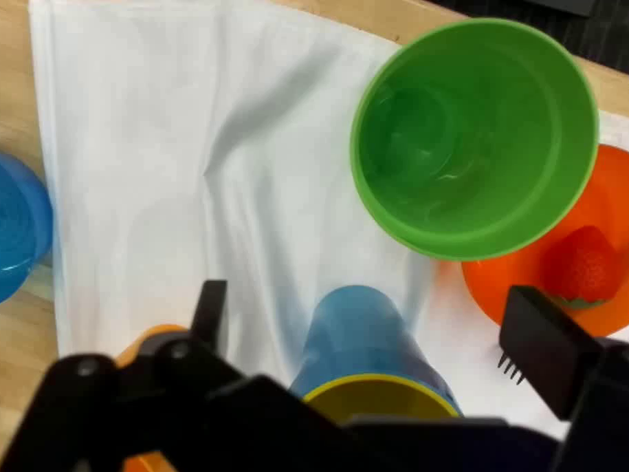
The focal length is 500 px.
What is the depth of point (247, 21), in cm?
31.7
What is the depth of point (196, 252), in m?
0.36
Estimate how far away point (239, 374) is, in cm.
10.5
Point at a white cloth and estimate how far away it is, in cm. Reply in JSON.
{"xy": [201, 90], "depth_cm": 33.4}
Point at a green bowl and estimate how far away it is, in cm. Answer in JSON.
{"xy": [472, 152], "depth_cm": 30.2}
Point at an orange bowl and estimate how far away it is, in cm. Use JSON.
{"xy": [625, 204], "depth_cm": 30.5}
